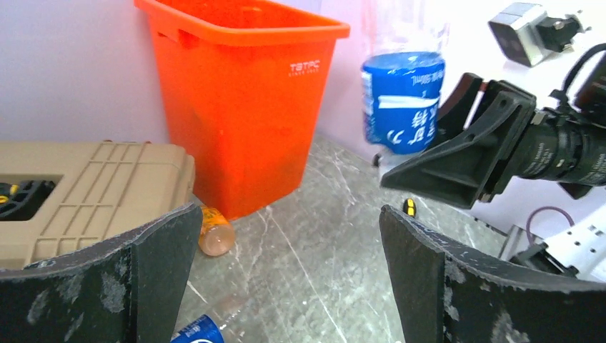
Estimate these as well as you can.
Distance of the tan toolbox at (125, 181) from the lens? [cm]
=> 37.3 centimetres.
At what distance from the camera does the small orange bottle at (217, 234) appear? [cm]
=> 53.5 centimetres.
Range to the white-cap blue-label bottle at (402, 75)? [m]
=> 0.215 metres.
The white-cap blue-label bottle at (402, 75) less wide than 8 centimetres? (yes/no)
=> Yes.
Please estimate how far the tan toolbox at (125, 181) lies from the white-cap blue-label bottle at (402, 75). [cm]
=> 33.6 centimetres.
